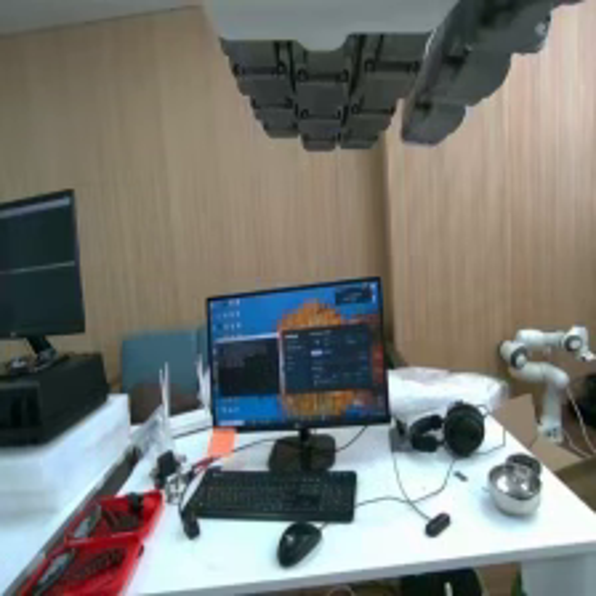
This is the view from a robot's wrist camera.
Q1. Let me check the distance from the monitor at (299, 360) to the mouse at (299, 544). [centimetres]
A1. 41.5 cm

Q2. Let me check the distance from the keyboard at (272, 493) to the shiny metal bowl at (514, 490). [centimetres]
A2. 57.6 cm

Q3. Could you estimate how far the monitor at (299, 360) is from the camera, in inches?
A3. 43.3 in

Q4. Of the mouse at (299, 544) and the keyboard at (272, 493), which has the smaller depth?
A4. The mouse

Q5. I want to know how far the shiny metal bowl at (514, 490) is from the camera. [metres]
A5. 0.808 m

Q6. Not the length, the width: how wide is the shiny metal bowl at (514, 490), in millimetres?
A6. 107 mm

